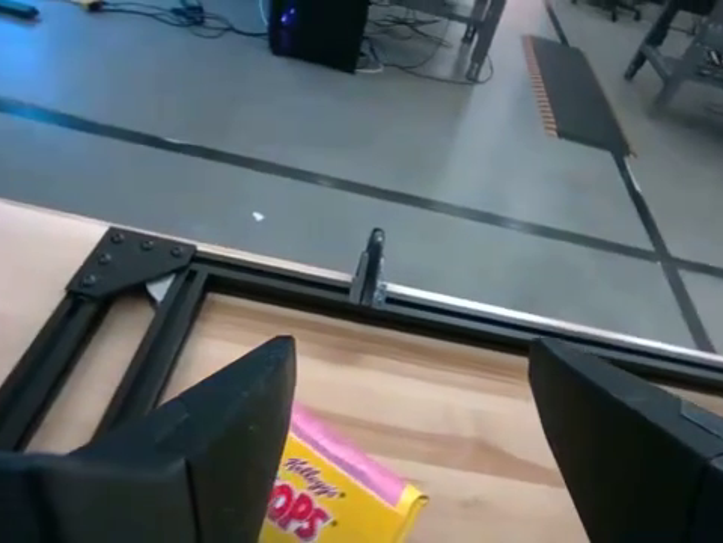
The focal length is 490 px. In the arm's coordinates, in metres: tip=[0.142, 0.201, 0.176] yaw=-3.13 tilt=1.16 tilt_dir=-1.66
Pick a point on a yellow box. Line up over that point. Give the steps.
Yellow box: at (344, 503)
Spot straight below the gripper: (355, 491)
Offset right in the picture ≈ -0.003 m
Offset up in the picture ≈ -0.003 m
Picture right, in the arm's axes = (cos(yaw), sin(yaw)) = (cos(-3.13), sin(-3.13)) = (-1.000, -0.012)
Picture up, in the arm's axes = (-sin(yaw), cos(yaw)) = (0.012, -1.000)
Move = offset right × picture right + offset up × picture up = -0.003 × (-1.000, -0.012) + (-0.003) × (0.012, -1.000) = (0.003, 0.003) m
Goal = tip + move = (0.142, 0.201) + (0.003, 0.003) = (0.145, 0.204) m
Length of the move = √(0.003² + 0.003²) = 0.004 m
Lined up already (within 0.02 m)? 0.004 < 0.02, so yes
